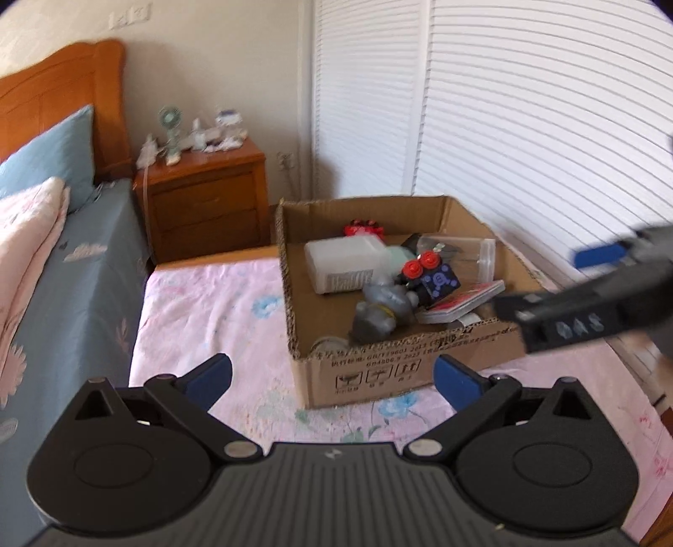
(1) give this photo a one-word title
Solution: clutter
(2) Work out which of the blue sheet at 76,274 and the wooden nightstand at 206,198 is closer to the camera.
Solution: the blue sheet
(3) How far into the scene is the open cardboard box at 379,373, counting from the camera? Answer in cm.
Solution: 22.9 cm
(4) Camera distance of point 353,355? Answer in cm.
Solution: 20.6 cm
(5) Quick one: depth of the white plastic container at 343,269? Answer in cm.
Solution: 31.2 cm
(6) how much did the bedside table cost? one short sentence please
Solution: i can't tell its price from a photo.
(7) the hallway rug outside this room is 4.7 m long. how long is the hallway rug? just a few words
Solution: 4.7 m long
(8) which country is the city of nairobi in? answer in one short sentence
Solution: nairobi is in kenya.
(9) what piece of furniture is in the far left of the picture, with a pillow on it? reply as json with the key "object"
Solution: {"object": "bed"}
